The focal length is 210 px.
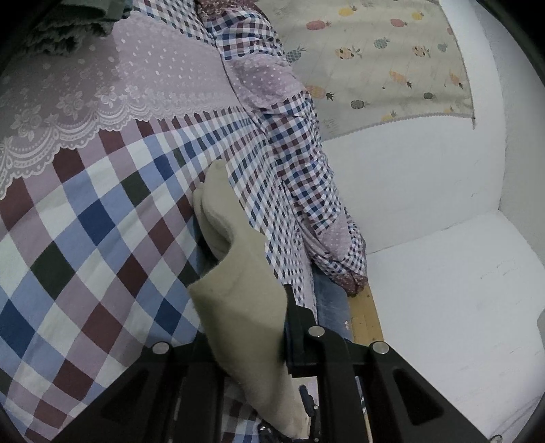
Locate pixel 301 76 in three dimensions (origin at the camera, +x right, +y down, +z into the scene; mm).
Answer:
(196, -942, 964)

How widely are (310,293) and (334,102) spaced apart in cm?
112.5

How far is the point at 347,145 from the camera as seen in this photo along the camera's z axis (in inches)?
48.27

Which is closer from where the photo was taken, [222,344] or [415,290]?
[222,344]

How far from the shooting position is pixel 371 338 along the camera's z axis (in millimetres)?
1149

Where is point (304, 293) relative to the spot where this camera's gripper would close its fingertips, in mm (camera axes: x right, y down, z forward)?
(148, 199, 706)

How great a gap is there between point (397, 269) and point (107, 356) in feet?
6.174

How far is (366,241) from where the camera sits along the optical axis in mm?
1697

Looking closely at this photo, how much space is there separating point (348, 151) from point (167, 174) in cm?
134.1

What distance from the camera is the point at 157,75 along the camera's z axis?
207 mm

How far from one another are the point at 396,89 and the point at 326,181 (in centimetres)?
90.4

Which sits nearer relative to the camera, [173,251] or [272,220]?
[173,251]

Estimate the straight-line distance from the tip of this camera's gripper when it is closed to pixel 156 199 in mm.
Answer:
129

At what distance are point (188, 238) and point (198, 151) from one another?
15.9 cm

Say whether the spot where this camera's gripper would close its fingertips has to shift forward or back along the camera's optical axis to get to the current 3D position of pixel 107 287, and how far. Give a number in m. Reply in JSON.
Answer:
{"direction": "back", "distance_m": 0.021}

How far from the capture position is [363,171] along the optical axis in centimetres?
132.9

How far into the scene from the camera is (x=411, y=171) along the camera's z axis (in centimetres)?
127.7

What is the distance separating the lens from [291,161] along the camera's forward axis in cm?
84.1

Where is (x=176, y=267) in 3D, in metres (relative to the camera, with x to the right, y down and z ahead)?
(-0.086, 0.029, 0.185)

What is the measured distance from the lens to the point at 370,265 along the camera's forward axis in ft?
5.533

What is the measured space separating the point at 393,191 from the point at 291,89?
45.84 inches

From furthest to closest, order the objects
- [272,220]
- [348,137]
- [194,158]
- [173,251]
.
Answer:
[348,137] > [272,220] > [194,158] > [173,251]

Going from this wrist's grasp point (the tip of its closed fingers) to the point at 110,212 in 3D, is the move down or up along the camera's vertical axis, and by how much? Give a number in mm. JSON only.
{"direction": "up", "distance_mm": 52}

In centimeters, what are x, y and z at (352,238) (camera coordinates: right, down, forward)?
(52.7, 0.7, 124.0)

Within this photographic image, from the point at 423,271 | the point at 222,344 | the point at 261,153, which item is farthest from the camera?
the point at 423,271

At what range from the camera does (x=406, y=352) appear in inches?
39.48

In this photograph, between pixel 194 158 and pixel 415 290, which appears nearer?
pixel 194 158
